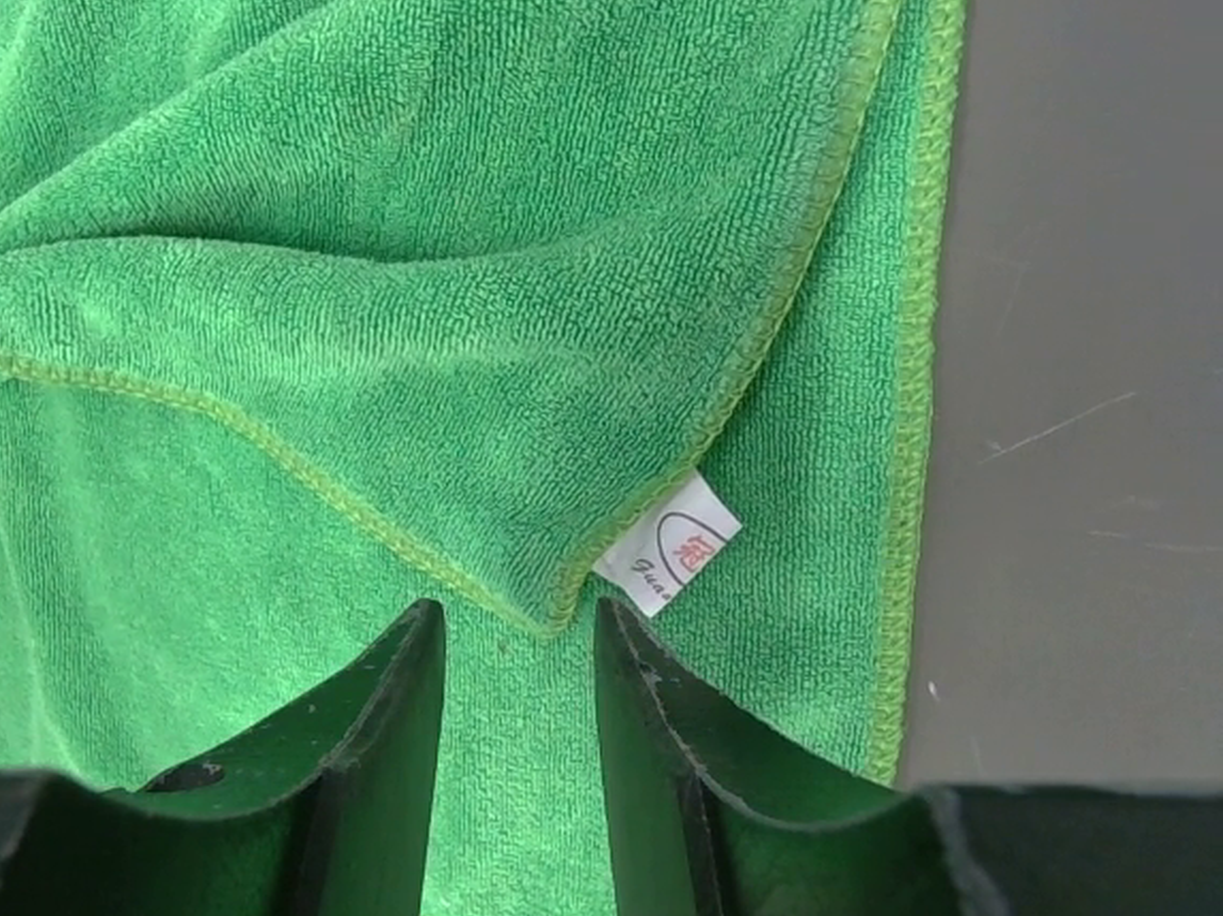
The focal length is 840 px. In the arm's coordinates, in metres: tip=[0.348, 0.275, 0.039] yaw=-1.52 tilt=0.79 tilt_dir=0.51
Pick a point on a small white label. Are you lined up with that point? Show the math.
Small white label: pixel (675, 539)
Where the gripper would land, going straight down: (557, 589)
Gap right in the picture ≈ 0.023 m
Gap up in the picture ≈ 0.013 m
Picture right, in the arm's axes = (cos(yaw), sin(yaw)) = (cos(-1.52), sin(-1.52)) = (0.051, -0.999)
Picture up, in the arm's axes = (-sin(yaw), cos(yaw)) = (0.999, 0.051)
Move = gap right * picture right + gap up * picture up = 0.023 * (0.051, -0.999) + 0.013 * (0.999, 0.051) = (0.014, -0.022) m
Goal = tip + move = (0.348, 0.275) + (0.014, -0.022) = (0.362, 0.253) m
Length of the move = sqrt(0.014^2 + (-0.022)^2) = 0.026 m
Lined up (within 0.02 m)? 0.026 >= 0.02, so no
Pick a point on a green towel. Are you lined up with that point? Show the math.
Green towel: pixel (295, 308)
Where the gripper would land, going straight down: (557, 589)
Gap right in the picture ≈ -0.043 m
Gap up in the picture ≈ 0.053 m
Picture right, in the arm's axes = (cos(yaw), sin(yaw)) = (cos(-1.52), sin(-1.52)) = (0.051, -0.999)
Picture up, in the arm's axes = (-sin(yaw), cos(yaw)) = (0.999, 0.051)
Move = gap right * picture right + gap up * picture up = -0.043 * (0.051, -0.999) + 0.053 * (0.999, 0.051) = (0.051, 0.046) m
Goal = tip + move = (0.348, 0.275) + (0.051, 0.046) = (0.399, 0.321) m
Length of the move = sqrt(0.051^2 + 0.046^2) = 0.069 m
Lined up (within 0.02 m)? 0.069 >= 0.02, so no
